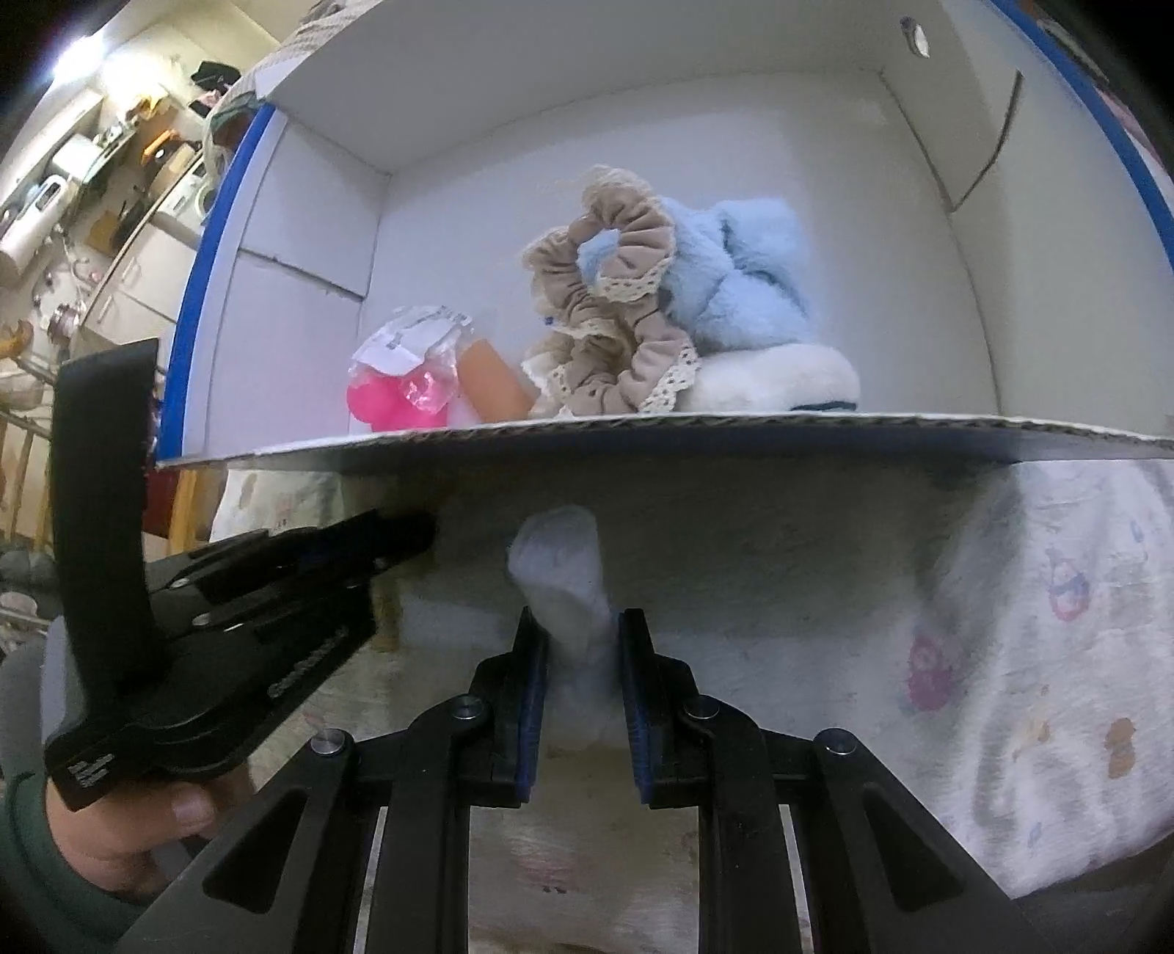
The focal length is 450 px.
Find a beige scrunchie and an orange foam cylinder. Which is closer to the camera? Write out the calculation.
Beige scrunchie: pixel (613, 356), depth ~ 13.1 cm
Orange foam cylinder: pixel (495, 392), depth ~ 18.2 cm
Comparison: 13.1 < 18.2
Answer: beige scrunchie
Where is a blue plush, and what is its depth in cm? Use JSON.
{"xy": [727, 286], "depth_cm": 10.8}
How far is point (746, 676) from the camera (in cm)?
13.3
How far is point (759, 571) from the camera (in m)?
0.14
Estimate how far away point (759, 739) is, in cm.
6.8
